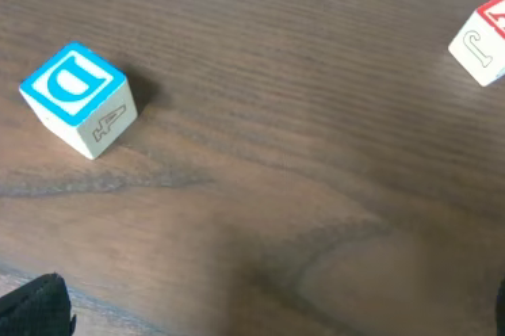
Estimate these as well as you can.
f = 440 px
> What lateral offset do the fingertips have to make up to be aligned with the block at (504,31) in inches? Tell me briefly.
For the block at (504,31): 4.2 inches right.
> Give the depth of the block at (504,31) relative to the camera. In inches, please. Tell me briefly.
8.2 inches, roughly.
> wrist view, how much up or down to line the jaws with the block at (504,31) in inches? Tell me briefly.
Move 1.4 inches up.
